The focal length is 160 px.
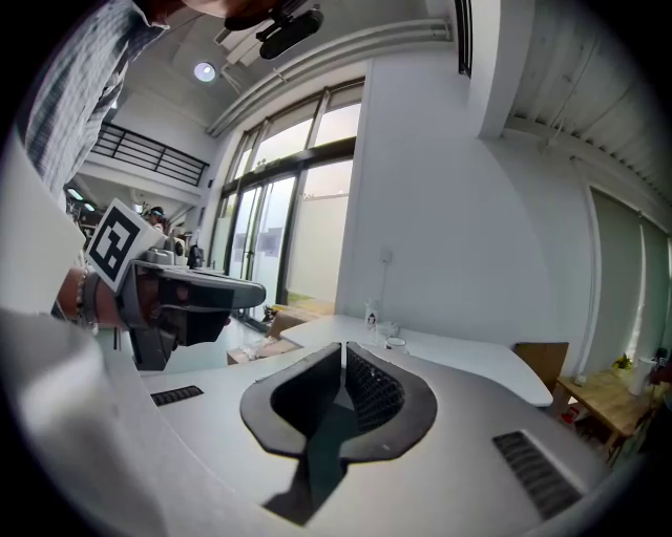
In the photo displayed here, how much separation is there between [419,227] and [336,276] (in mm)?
944

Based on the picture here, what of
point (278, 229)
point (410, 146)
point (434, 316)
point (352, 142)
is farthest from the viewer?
point (278, 229)

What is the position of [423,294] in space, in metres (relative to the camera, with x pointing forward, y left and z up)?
(1.007, -0.567, -0.191)

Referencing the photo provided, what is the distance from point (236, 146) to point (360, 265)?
475.8 cm

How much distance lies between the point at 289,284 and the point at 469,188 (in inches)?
82.36

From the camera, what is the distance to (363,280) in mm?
1211

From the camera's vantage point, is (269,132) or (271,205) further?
(269,132)

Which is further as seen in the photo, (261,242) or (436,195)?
(261,242)

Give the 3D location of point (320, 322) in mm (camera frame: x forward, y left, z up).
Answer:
(966, 128, -356)

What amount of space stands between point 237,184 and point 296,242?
2300 mm

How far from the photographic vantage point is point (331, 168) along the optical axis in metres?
1.841

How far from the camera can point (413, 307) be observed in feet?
3.383

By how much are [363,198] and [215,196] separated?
3856mm

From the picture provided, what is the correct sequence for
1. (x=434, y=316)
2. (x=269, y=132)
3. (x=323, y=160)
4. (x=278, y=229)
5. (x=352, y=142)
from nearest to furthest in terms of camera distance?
(x=434, y=316) < (x=352, y=142) < (x=323, y=160) < (x=278, y=229) < (x=269, y=132)

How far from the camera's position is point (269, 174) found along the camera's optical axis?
2.298m

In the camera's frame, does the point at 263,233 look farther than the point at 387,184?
Yes

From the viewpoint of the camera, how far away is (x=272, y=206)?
2.256 metres

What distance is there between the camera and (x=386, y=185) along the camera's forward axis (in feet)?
3.861

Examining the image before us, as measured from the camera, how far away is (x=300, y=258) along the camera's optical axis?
1922 mm

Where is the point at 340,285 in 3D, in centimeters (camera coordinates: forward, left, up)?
(127.2, 0.2, -15.7)

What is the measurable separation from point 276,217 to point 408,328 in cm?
215.3

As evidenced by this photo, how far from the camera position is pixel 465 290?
2.888ft

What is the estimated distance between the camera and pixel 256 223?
7.777ft
